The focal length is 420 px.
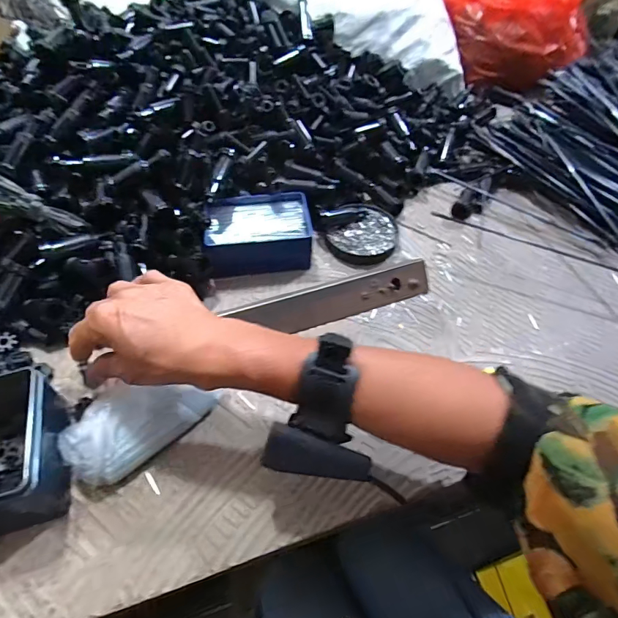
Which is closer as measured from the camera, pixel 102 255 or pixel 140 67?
pixel 102 255

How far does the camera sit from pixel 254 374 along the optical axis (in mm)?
271

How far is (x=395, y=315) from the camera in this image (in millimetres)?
433

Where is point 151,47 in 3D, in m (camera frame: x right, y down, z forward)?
(-0.177, -0.294, 0.476)

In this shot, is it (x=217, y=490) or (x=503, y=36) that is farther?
(x=503, y=36)

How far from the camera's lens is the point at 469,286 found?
46.4 cm

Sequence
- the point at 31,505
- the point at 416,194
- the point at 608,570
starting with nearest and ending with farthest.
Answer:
the point at 608,570
the point at 31,505
the point at 416,194

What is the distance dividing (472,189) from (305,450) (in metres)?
0.42

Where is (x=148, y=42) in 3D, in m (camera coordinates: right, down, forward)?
(-0.181, -0.300, 0.476)

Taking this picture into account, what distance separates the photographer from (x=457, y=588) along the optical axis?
17.28 inches

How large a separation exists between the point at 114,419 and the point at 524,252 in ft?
1.54

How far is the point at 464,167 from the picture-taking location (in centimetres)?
57.3

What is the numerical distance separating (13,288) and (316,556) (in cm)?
44.3

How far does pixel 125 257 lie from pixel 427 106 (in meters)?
0.48

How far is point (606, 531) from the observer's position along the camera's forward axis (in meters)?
0.19

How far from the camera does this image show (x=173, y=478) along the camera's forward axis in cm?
32.7

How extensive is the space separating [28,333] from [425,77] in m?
0.62

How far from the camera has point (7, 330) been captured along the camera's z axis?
15.34 inches

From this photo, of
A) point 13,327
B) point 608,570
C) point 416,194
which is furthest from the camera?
point 416,194

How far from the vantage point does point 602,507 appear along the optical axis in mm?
196

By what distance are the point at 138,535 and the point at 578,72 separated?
72.5cm

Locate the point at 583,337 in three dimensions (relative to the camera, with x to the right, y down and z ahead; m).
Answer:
(0.280, 0.029, 0.430)

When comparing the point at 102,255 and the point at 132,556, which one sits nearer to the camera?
the point at 132,556
